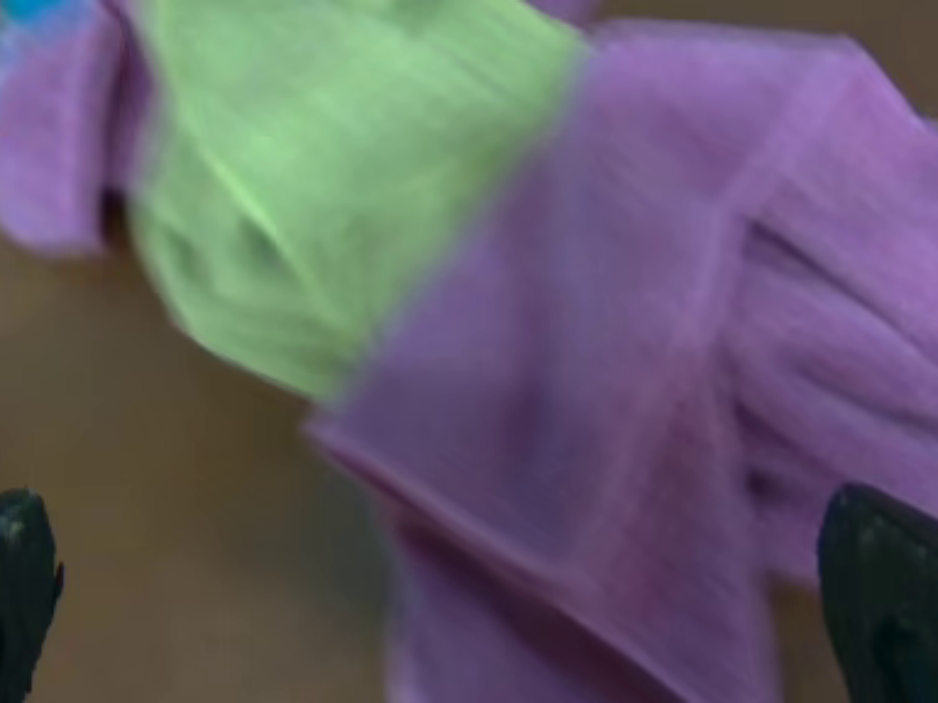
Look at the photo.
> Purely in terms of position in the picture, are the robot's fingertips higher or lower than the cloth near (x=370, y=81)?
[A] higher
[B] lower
B
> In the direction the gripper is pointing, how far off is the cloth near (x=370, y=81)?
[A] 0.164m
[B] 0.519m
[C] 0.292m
A
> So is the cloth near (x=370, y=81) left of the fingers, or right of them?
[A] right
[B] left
B
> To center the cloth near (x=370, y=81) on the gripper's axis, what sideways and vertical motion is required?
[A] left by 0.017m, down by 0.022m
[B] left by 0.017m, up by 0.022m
B
